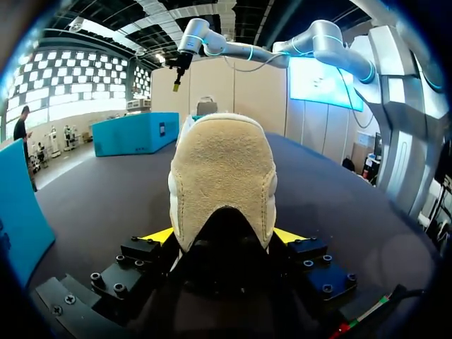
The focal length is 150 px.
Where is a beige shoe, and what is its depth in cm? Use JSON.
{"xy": [223, 167], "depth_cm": 8.0}
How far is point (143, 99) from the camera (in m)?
3.554
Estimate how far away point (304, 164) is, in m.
0.390
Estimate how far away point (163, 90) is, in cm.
227.0
